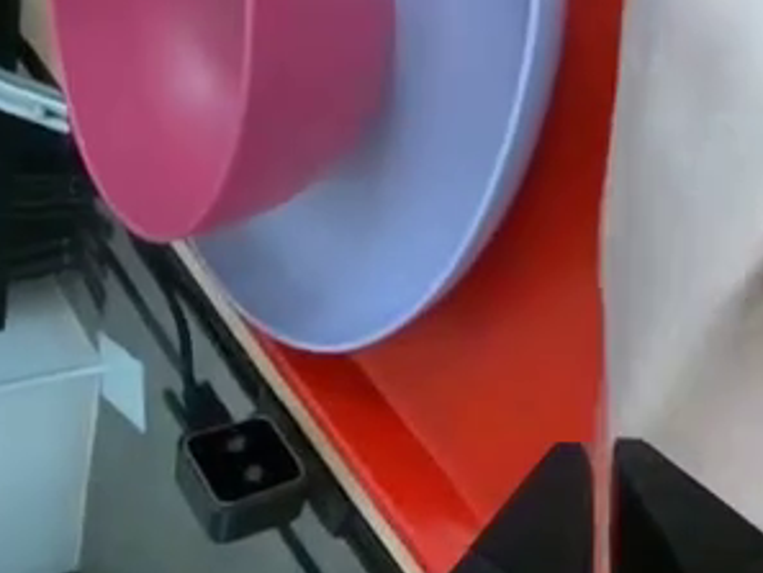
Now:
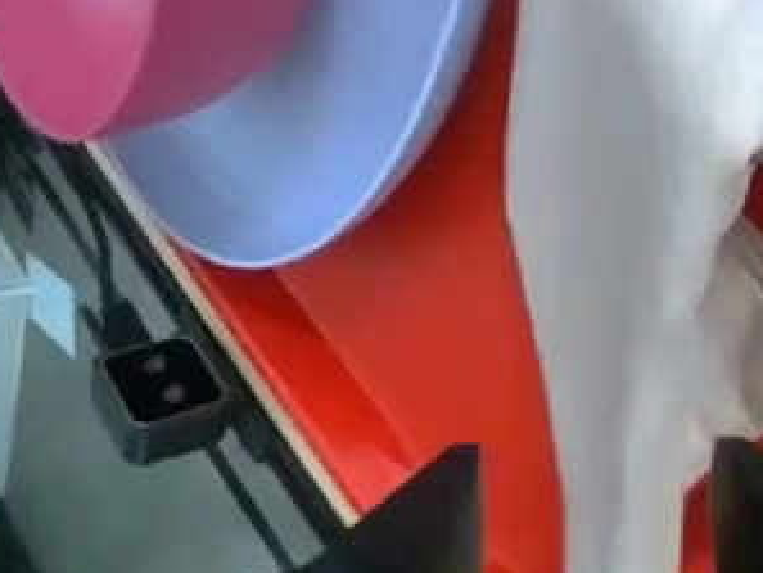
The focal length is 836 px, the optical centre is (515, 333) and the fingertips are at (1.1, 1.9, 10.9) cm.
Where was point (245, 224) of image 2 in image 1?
[323, 310]
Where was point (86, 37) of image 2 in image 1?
[179, 149]
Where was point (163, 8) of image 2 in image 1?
[255, 122]
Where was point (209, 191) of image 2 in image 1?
[288, 279]
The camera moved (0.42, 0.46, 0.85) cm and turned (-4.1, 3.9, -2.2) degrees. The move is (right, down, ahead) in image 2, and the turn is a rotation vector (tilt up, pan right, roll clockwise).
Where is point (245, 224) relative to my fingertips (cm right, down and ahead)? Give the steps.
Match in image 1: (323, 310)
Lens distortion: small
Without the rotation = (323, 310) rotated by (4.1, -3.9, 2.2) degrees = (263, 240)
Disparity in x = 263 - 245 = 18 px
Pixels from centre = 263 - 515 = -252 px
Depth = (focal length · move right - pixels from centre · move ahead) / disparity = (836 · 0.42 - (-252) · 0.85) / 18 = (351.12 - (-214.2)) / 18 = 565.32 / 18 = 31.4 cm
Right of the camera = (x - centre x) · depth / focal length = (245 - 515) · 31.4 / 836 = -10.1 cm
Down from the camera = (y - centre y) · depth / focal length = (224 - 333) · 31.4 / 836 = -4.1 cm
From the fingertips = (right, down, depth) - fingertips = (-10.1, -4.1, 31.4) - (1.1, 1.9, 10.9) = (-11.2, -6.0, 20.5) cm
Would the fingertips close on that exact spot? no
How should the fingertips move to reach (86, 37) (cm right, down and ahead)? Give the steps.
Match in image 1: (179, 149)
Lens distortion: small, but there's too little parallax to triangulate reliably
Estimated depth ≈ 28.8 cm
Right of the camera ≈ -15.0 cm
Down from the camera ≈ -10.3 cm
From the fingertips = (right, down, depth) - fingertips = (-15.0, -10.3, 28.8) - (1.1, 1.9, 10.9) = (-16.1, -12.2, 17.9) cm
Would the fingertips close on that exact spot? no
